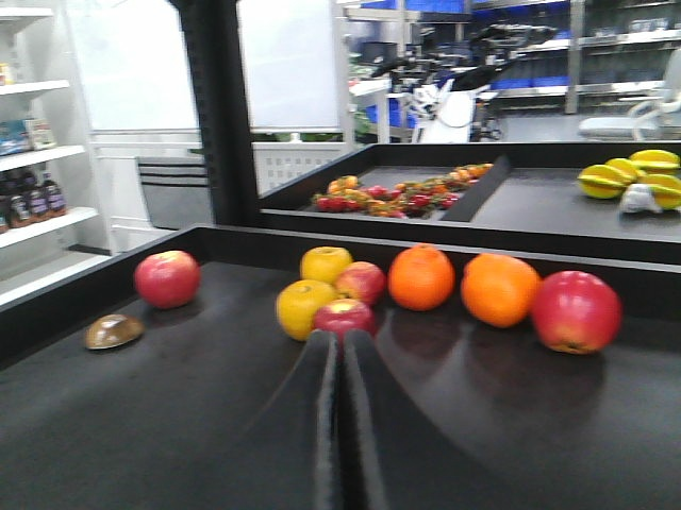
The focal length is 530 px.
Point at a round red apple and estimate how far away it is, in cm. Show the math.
Pixel: (166, 278)
Endpoints: (163, 251), (172, 307)
Size in the image = √((172 − 163)² + (307 − 251)²) = 57 px
Real size ≈ 8.8 cm
Distance from the camera = focal length × real size ÷ size in the image = 530 × 8.8 ÷ 57 = 81.8 cm
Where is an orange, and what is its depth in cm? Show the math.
Pixel: (421, 271)
Endpoints: (389, 293), (450, 263)
Size in the image = √((450 − 389)² + (293 − 263)²) = 68 px
Real size ≈ 9.5 cm
Distance from the camera = focal length × real size ÷ size in the image = 530 × 9.5 ÷ 68 = 74.0 cm
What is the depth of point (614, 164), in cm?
120.3
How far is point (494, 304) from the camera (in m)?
0.655
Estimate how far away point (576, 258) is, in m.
0.710
